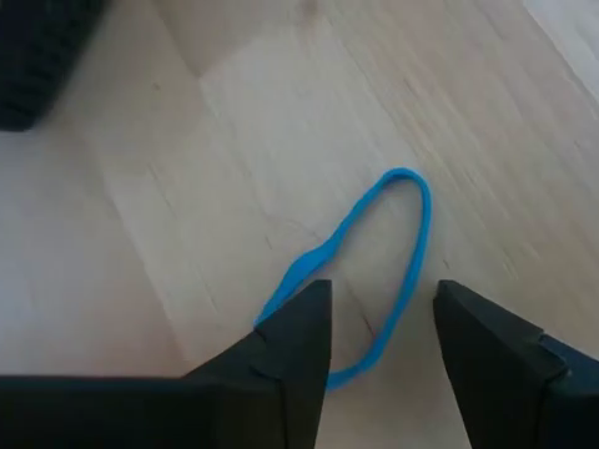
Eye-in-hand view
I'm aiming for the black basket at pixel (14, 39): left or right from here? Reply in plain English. left
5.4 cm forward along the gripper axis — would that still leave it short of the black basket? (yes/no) no
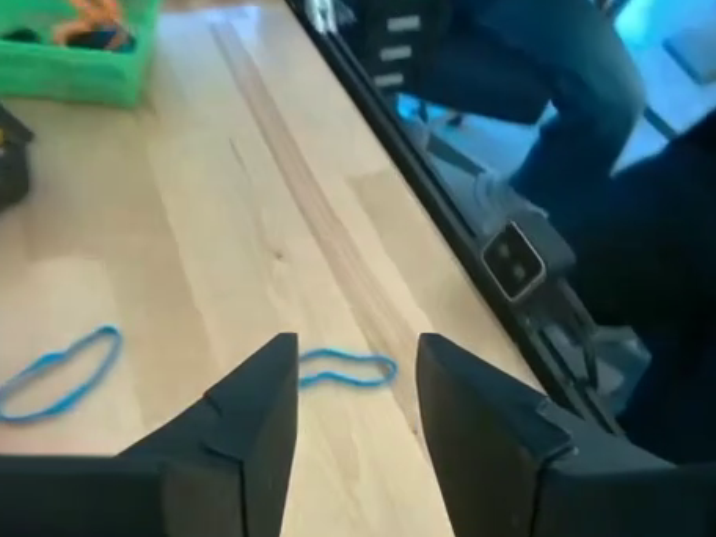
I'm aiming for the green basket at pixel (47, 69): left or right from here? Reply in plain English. left
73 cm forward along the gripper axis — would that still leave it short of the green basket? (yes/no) no
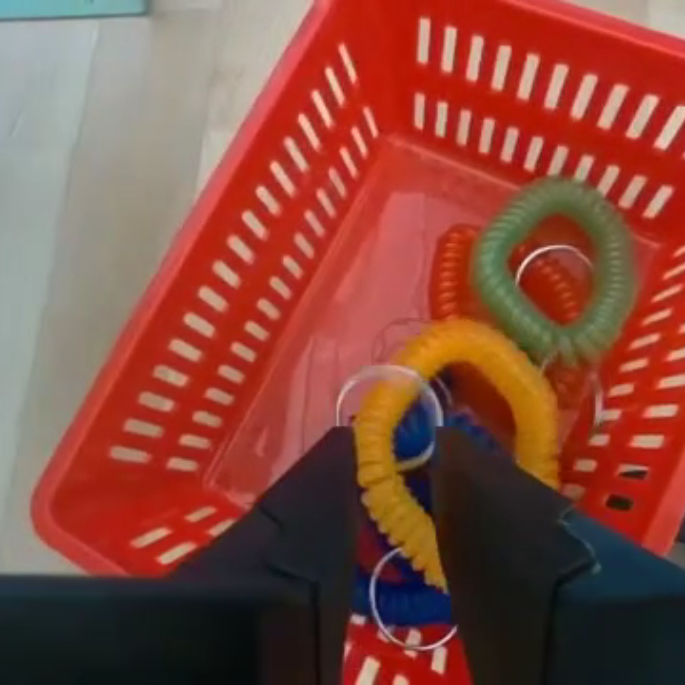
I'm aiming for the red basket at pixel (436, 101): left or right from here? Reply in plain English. right
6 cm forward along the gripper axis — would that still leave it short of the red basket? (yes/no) yes
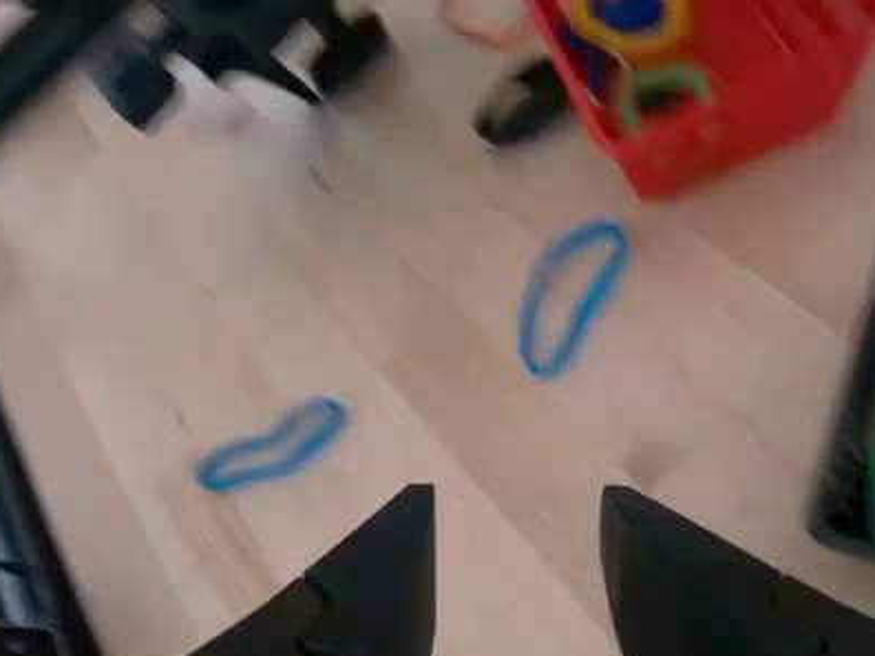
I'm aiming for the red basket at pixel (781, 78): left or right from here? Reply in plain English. right
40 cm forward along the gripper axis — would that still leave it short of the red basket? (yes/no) no
